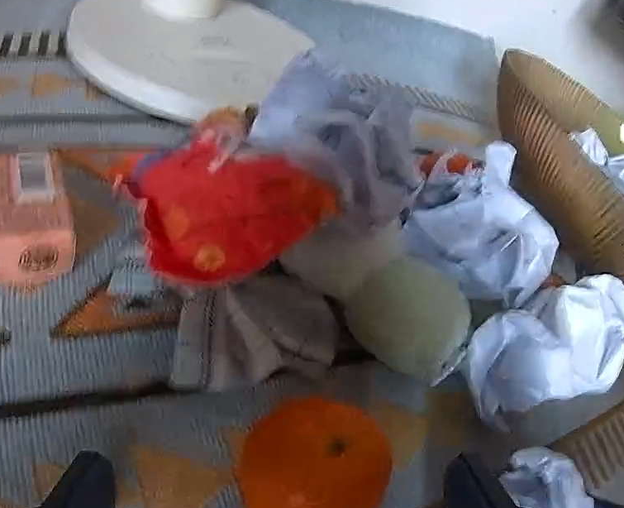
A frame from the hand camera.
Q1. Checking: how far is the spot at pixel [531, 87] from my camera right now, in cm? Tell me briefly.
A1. The z-distance from the camera to the spot at pixel [531, 87] is 37.0 centimetres.

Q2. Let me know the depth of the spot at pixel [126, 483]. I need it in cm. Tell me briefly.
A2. The distance from the camera to the spot at pixel [126, 483] is 11.0 centimetres.

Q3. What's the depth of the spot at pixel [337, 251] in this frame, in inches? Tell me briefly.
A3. The distance between the lens and the spot at pixel [337, 251] is 6.5 inches.

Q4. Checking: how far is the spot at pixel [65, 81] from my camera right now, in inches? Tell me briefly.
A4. From the lens, the spot at pixel [65, 81] is about 8.2 inches away.

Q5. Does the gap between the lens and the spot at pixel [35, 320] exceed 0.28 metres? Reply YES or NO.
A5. NO

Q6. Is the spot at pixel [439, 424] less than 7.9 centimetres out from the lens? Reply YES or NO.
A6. NO

